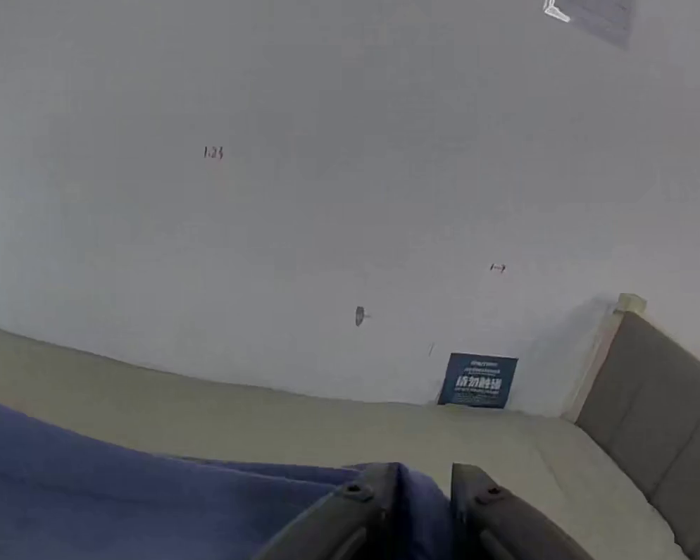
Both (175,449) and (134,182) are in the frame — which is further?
(134,182)

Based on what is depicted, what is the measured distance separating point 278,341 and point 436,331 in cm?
34.2

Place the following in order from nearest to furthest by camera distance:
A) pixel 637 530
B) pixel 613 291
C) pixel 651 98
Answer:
pixel 637 530 < pixel 651 98 < pixel 613 291

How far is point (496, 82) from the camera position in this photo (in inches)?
26.66

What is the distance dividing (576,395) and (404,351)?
0.468 m

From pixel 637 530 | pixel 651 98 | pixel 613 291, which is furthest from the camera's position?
pixel 613 291

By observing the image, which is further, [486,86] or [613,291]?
[613,291]

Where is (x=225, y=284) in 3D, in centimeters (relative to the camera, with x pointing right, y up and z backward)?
(-25.7, -0.7, -80.3)

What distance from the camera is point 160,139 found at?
70.5 centimetres

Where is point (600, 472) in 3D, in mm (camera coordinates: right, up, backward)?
(489, -394, -634)

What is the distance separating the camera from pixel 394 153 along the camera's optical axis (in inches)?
28.58

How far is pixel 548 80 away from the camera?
672mm

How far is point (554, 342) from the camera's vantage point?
0.868m

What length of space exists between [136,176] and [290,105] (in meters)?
0.335

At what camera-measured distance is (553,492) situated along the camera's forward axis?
0.595 m

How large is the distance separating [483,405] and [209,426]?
62.8 centimetres

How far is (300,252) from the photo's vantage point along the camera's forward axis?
787 mm

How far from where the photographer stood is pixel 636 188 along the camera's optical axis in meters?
0.740

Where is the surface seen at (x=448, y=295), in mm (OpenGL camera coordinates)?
(207, -32, -823)

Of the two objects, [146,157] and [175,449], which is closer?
[175,449]

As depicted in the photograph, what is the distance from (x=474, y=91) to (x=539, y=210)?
0.282 m

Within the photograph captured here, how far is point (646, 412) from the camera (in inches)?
24.25

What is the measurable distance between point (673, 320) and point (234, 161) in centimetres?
117.5
